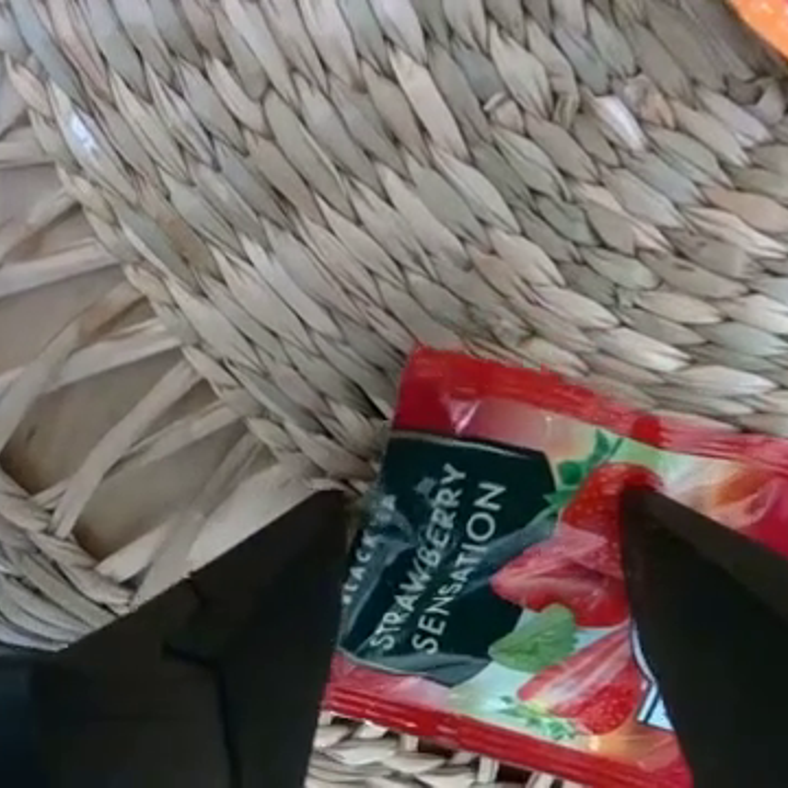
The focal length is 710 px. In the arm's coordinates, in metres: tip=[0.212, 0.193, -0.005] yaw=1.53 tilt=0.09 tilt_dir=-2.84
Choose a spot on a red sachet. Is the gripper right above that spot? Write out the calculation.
Red sachet: at (482, 546)
Going straight down, the gripper lands at: (487, 524)
Gap right in the picture ≈ -0.002 m
Gap up in the picture ≈ 0.003 m
Picture right, in the arm's axes = (cos(yaw), sin(yaw)) = (cos(1.53), sin(1.53)) = (0.041, 0.999)
Picture up, in the arm's axes = (-sin(yaw), cos(yaw)) = (-0.999, 0.041)
Move = gap right * picture right + gap up * picture up = -0.002 * (0.041, 0.999) + 0.003 * (-0.999, 0.041) = (-0.003, -0.002) m
New position = tip + move = (0.212, 0.193) + (-0.003, -0.002) = (0.209, 0.191) m
Distance to move = sqrt((-0.003)^2 + (-0.002)^2) = 0.004 m
Lined up (within 0.02 m)? 0.004 < 0.02, so yes
